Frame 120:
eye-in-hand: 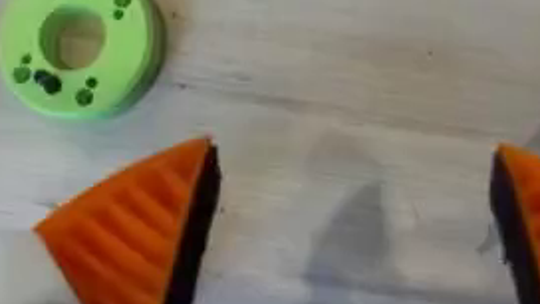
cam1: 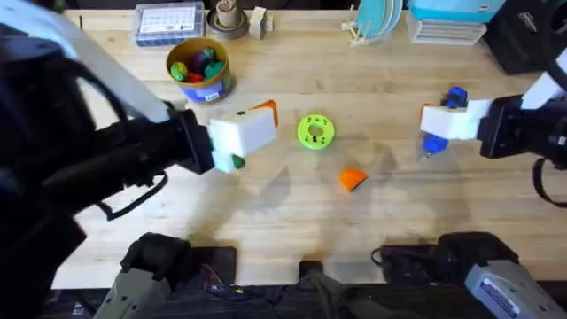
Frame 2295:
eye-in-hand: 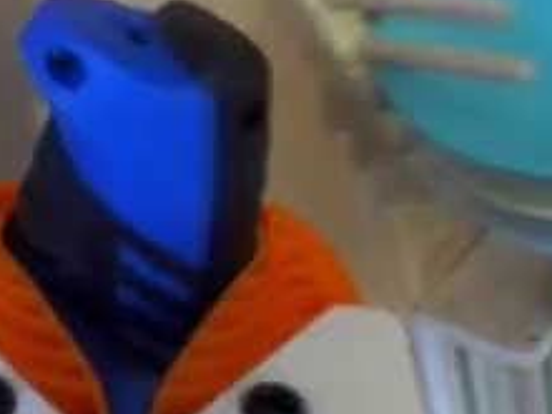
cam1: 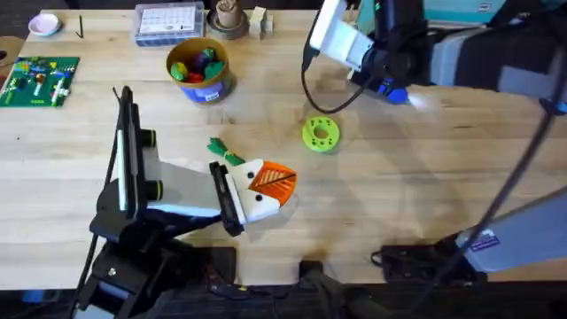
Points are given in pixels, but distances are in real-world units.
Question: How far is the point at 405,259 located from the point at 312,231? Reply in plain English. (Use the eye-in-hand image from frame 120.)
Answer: Straight-line distance, the point at 405,259 to the point at 312,231: 5.2 cm.

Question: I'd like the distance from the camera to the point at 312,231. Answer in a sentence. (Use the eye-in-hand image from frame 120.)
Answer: The camera is separated from the point at 312,231 by 39.2 cm.

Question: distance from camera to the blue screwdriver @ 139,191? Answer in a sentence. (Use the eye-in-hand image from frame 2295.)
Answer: The camera depth at the blue screwdriver @ 139,191 is 16.6 cm.

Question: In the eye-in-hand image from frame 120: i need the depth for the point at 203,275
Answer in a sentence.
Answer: The z-distance from the camera to the point at 203,275 is 40.0 cm.

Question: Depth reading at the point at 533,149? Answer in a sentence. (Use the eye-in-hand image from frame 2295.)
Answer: From the lens, the point at 533,149 is about 28.2 cm away.

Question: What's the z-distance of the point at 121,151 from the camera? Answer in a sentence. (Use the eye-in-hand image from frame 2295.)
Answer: The distance between the camera and the point at 121,151 comes out to 16.4 cm.

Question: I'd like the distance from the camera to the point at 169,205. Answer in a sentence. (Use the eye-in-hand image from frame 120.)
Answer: The z-distance from the camera to the point at 169,205 is 18.2 cm.

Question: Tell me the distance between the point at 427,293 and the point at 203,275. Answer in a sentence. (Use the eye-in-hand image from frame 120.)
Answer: The distance of the point at 427,293 from the point at 203,275 is about 12.1 cm.

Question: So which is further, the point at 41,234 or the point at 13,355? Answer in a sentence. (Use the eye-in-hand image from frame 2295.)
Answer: Between the point at 13,355 and the point at 41,234, the one that lies farther from the camera is the point at 41,234.

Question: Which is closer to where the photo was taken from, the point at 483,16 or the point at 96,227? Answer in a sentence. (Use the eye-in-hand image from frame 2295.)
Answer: The nearer to the camera, of the point at 483,16 and the point at 96,227, is the point at 96,227.

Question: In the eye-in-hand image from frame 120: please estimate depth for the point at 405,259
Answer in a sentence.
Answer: The camera is separated from the point at 405,259 by 38.1 cm.

